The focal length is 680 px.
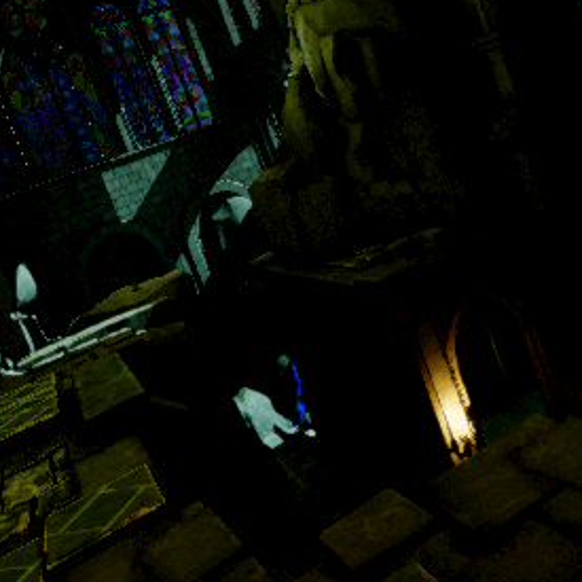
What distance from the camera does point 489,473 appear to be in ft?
17.6

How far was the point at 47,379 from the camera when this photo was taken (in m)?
14.0

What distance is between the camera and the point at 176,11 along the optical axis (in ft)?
96.5

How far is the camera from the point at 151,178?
97.5 feet

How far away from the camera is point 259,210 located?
19.5 metres

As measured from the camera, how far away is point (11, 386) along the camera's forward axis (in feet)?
49.7

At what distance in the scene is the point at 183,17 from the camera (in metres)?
29.5

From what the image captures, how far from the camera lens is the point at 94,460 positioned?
9067 mm

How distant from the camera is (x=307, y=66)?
709 inches
